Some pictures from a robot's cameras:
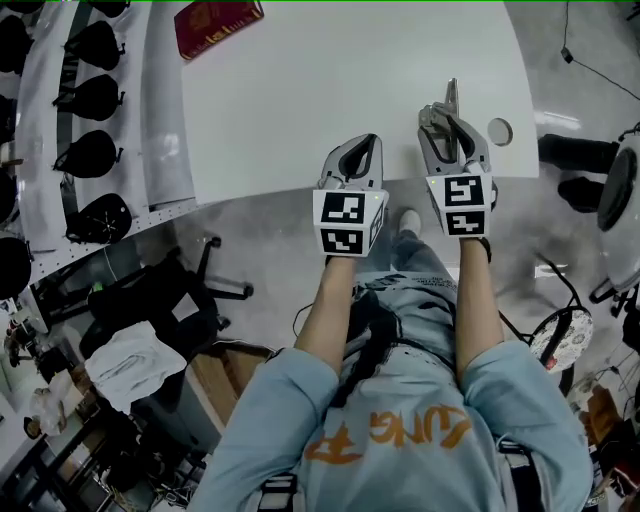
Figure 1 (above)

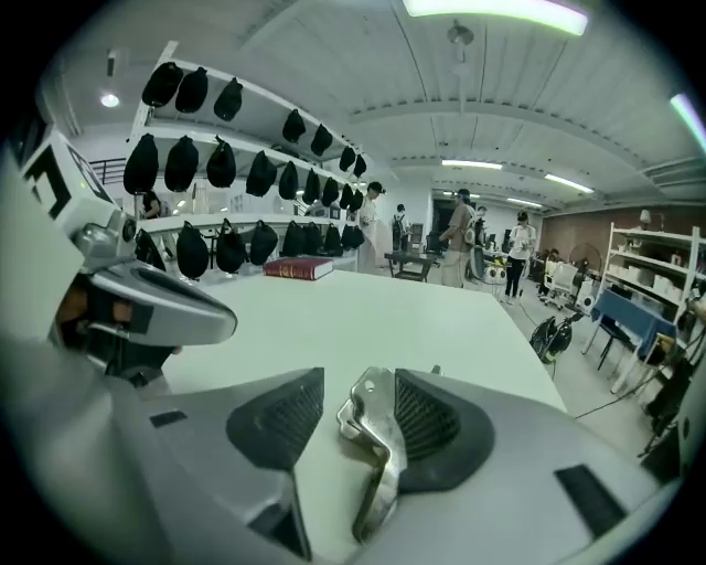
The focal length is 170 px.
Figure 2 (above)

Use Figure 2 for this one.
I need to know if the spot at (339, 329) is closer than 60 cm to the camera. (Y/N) Y
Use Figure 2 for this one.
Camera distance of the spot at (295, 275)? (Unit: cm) Around 54.1 cm.
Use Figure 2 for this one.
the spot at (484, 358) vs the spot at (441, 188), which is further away The spot at (441, 188) is further.
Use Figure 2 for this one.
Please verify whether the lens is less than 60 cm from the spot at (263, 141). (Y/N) N
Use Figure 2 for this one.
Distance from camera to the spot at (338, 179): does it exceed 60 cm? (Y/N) Y
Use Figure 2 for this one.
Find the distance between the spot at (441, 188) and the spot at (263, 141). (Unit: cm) ~493.5 cm
